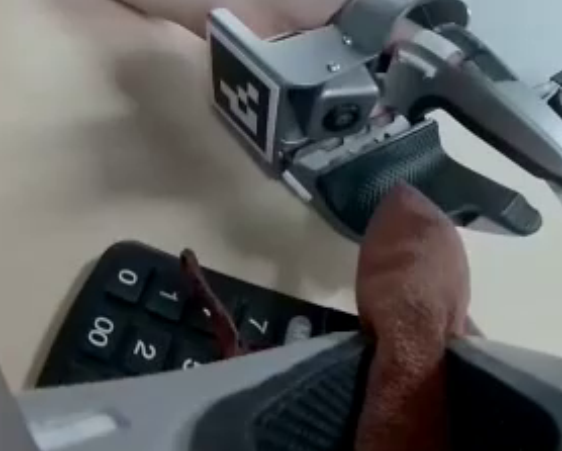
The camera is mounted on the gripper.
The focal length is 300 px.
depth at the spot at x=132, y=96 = 174 mm
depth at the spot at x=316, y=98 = 112 mm
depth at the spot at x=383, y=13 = 109 mm
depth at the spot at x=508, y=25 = 1798 mm
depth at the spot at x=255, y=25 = 145 mm
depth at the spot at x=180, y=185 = 164 mm
